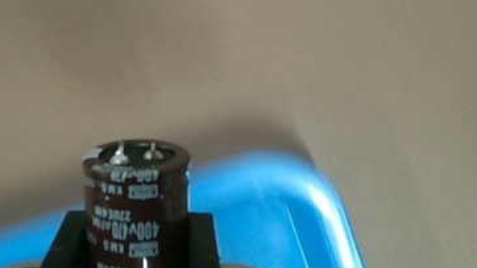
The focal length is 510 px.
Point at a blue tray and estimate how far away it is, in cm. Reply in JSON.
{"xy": [303, 205], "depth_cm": 23.9}
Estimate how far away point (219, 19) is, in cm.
25.7
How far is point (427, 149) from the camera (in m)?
0.26
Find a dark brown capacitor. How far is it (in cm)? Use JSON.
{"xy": [136, 230], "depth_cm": 13.3}
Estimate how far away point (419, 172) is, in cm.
25.7
